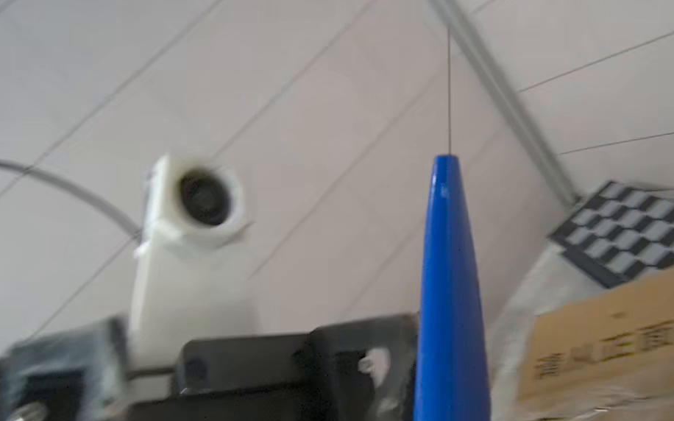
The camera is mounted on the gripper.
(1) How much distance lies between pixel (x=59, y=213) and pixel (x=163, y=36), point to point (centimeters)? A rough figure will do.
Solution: approximately 24 centimetres
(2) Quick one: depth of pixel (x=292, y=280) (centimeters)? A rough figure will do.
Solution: approximately 73 centimetres
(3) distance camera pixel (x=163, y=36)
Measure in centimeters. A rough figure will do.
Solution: approximately 71 centimetres
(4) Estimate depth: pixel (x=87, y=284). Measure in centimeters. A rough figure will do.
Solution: approximately 67 centimetres
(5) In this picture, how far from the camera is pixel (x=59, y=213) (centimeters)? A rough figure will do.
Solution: approximately 67 centimetres
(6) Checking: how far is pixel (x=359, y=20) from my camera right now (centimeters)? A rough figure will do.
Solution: approximately 77 centimetres
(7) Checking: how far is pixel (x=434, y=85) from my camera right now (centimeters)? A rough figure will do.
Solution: approximately 79 centimetres
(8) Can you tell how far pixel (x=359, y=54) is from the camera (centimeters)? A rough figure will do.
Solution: approximately 77 centimetres
